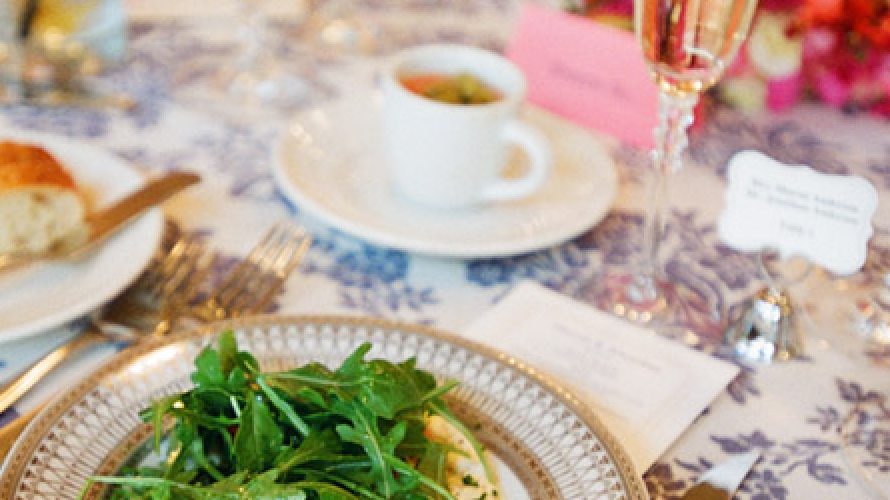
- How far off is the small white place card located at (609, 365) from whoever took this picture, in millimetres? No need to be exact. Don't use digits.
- six hundred seventy-six millimetres
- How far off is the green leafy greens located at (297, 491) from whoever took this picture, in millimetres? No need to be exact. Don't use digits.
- five hundred thirteen millimetres
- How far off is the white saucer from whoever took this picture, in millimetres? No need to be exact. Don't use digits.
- seven hundred fifty millimetres
